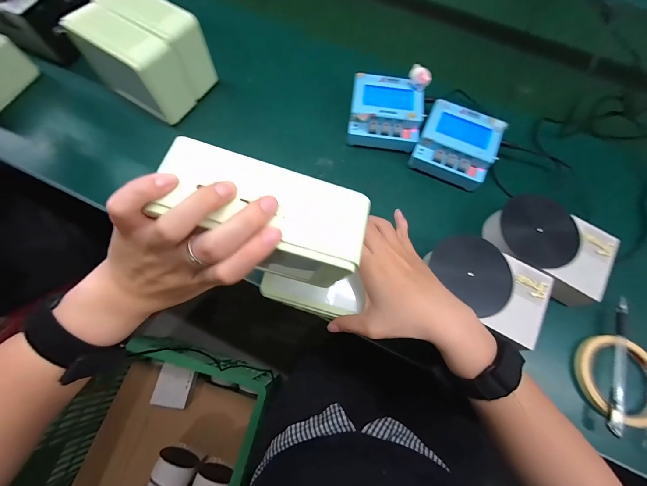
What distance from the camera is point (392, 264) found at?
0.884ft

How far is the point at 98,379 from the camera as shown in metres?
0.756

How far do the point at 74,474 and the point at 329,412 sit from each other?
814mm

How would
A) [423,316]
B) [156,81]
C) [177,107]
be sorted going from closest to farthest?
1. [423,316]
2. [156,81]
3. [177,107]

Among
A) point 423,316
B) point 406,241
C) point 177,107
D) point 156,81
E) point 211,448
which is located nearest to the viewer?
point 423,316

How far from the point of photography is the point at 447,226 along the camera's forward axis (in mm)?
395

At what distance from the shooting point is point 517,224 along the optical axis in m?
0.342

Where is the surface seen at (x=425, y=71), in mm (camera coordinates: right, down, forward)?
(143, -241, 389)

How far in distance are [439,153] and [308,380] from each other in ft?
2.890

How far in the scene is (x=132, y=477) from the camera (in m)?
0.755

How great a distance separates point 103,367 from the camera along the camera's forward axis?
0.770m

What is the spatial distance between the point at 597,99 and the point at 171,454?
3.605ft

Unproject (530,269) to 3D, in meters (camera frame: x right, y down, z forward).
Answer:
(0.245, 0.031, 0.328)

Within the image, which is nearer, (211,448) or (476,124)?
(476,124)

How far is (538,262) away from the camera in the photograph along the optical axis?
13.15 inches

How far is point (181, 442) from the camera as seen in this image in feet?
2.532

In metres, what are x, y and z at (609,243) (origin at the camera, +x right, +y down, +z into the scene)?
(0.354, 0.000, 0.343)

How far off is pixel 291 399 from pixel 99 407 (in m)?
0.546

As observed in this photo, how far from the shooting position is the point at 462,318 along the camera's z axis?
24.8 centimetres

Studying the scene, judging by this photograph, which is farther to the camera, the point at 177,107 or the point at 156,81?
the point at 177,107

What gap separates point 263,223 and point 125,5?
1.418ft

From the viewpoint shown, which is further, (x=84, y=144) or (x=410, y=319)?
(x=84, y=144)

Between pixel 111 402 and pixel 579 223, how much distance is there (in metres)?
1.140
